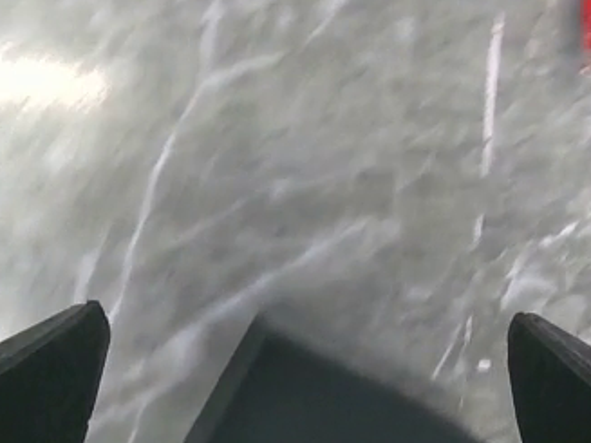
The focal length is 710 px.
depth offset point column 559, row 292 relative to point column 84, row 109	50 mm
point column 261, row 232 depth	258 mm
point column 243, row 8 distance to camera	248 mm
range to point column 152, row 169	247 mm
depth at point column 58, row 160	240 mm
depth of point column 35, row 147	238 mm
